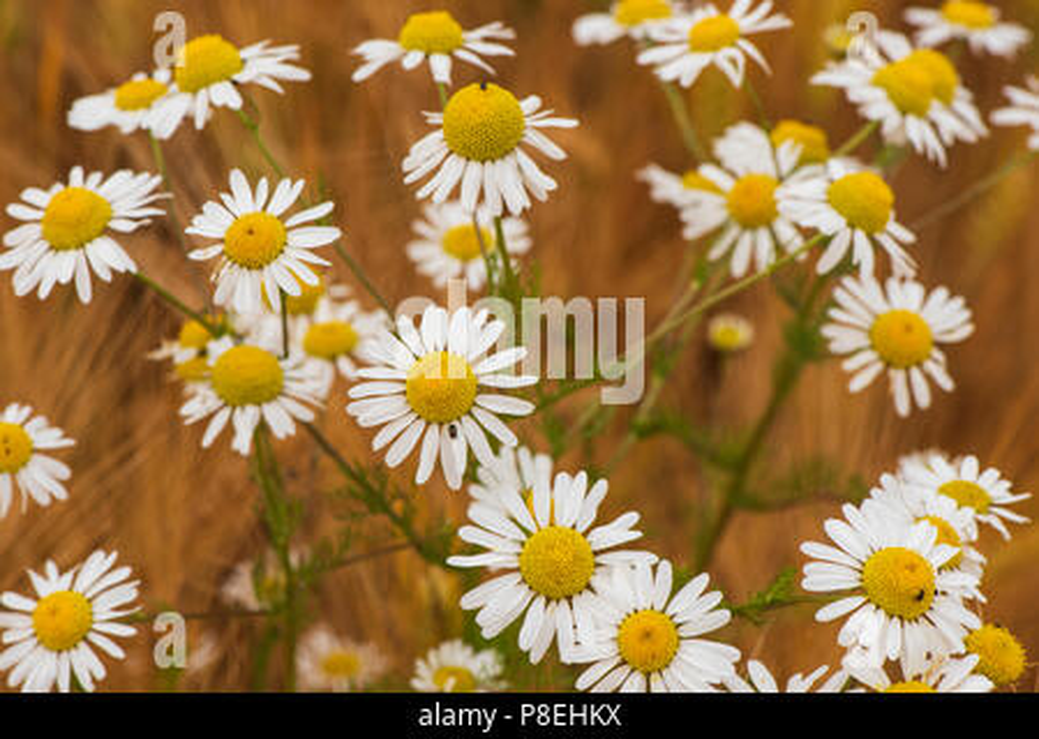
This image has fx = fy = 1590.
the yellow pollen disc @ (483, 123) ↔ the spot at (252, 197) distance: 4.0 cm
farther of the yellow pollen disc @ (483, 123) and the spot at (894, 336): the spot at (894, 336)
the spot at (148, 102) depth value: 29.0 cm
